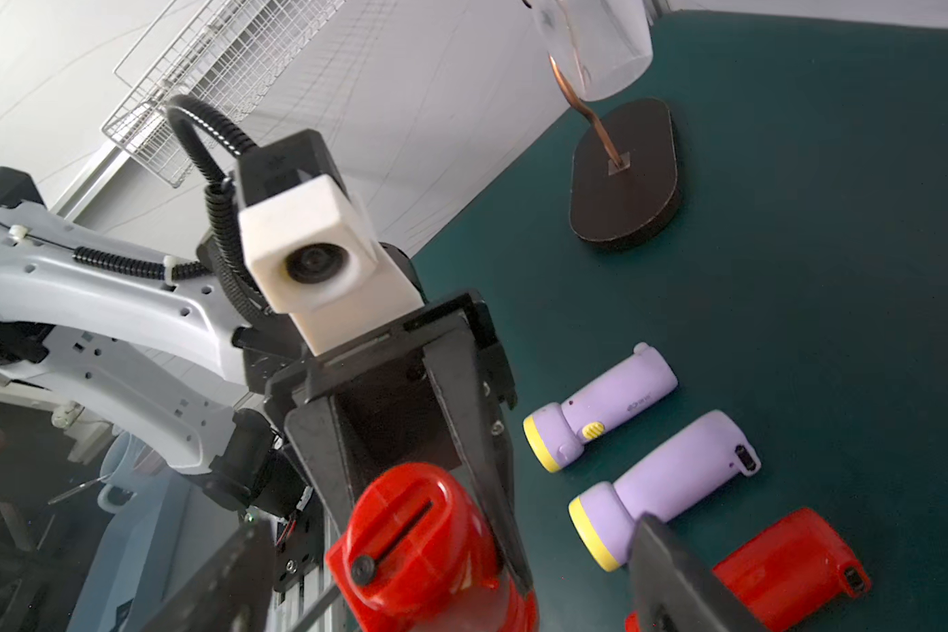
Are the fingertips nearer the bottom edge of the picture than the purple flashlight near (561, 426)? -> yes
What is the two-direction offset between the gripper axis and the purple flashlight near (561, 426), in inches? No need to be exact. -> right by 3 inches / down by 6 inches
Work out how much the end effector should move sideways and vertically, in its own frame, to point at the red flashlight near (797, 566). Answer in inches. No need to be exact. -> right by 6 inches / down by 4 inches
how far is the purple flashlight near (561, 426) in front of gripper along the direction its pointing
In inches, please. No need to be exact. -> approx. 8 inches
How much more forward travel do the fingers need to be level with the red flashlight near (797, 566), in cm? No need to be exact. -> approx. 7 centimeters
